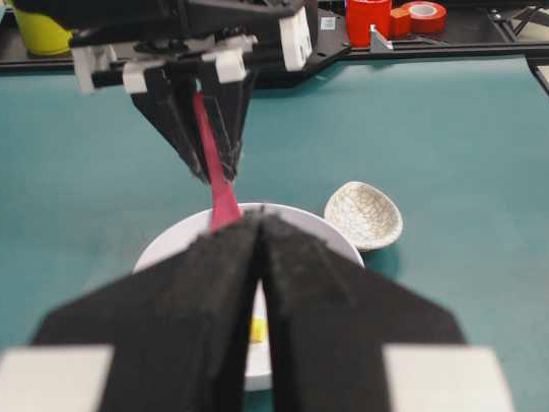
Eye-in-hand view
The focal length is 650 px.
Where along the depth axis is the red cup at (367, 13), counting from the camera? about 77.3 centimetres
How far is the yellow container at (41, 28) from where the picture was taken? about 76.0 centimetres
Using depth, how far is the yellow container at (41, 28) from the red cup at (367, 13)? about 39.0 centimetres
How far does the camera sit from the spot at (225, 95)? about 32.3 centimetres
